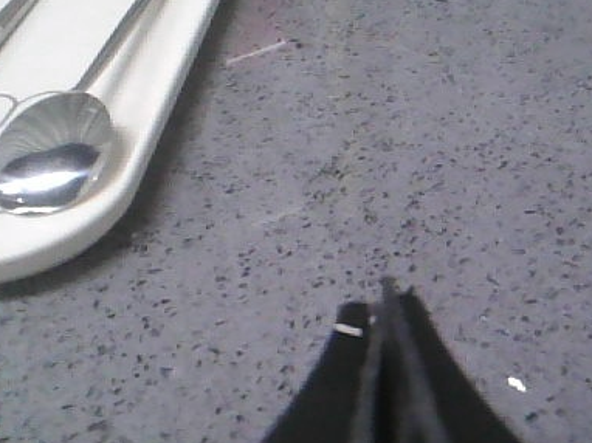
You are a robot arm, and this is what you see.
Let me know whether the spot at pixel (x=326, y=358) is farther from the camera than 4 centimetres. yes
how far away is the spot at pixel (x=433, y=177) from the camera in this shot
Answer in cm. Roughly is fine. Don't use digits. twenty-three centimetres
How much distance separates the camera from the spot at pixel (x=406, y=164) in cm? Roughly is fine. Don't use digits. twenty-four centimetres
